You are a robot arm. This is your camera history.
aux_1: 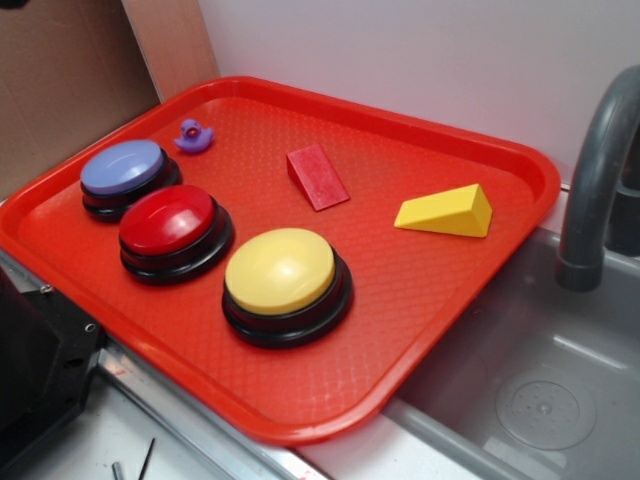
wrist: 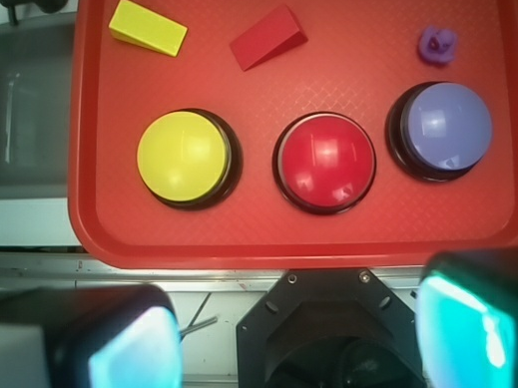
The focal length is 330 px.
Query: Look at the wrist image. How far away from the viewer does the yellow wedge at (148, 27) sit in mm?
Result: 277 millimetres
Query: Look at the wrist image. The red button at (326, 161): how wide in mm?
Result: 82 millimetres
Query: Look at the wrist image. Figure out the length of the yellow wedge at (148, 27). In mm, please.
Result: 61 millimetres
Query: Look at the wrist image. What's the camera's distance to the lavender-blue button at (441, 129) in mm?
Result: 261 millimetres
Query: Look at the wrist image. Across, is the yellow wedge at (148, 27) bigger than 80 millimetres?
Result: No
